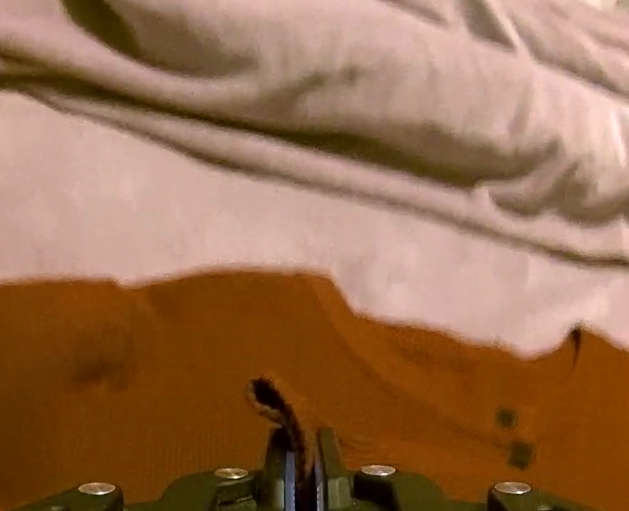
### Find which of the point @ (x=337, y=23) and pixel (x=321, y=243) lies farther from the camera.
point @ (x=337, y=23)

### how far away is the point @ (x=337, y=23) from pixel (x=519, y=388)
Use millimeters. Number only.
282

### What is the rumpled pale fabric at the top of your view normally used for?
It is normally used to cover someone and keep them warm in bed.

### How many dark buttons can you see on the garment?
Two buttons

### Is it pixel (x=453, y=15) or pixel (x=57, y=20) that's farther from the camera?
pixel (x=453, y=15)

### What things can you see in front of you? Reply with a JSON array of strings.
["orange-brown garment", "crumpled pale pink bedding", "pale flat sheet", "gripper jaws"]

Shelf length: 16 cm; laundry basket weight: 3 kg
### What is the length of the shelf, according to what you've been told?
The shelf is 16 cm long.

